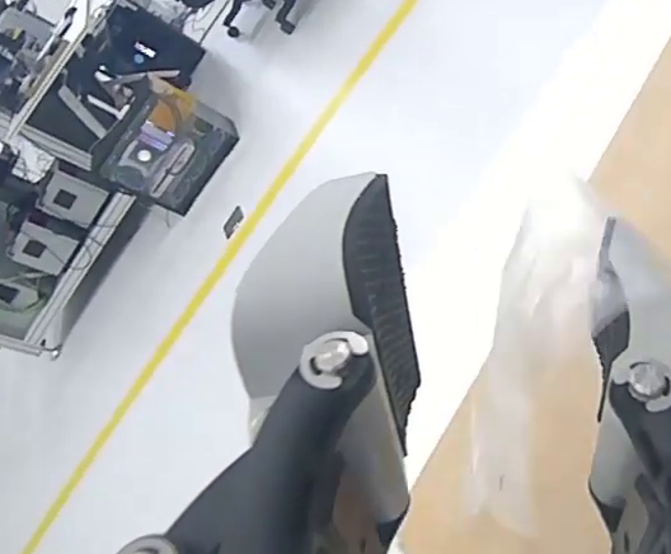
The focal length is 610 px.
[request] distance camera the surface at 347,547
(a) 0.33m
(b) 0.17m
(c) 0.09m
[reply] (c) 0.09m
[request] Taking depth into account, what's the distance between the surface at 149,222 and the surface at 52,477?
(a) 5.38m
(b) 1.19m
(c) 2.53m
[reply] (b) 1.19m
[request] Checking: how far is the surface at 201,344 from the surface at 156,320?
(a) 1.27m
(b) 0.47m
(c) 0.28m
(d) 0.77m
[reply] (b) 0.47m
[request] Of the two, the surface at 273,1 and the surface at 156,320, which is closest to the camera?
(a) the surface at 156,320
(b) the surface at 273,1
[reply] (a) the surface at 156,320
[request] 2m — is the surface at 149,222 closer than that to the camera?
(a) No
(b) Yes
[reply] (a) No
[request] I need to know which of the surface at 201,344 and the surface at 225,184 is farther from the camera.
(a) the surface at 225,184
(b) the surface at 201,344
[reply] (a) the surface at 225,184
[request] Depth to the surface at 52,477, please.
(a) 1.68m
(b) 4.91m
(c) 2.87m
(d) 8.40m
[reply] (c) 2.87m
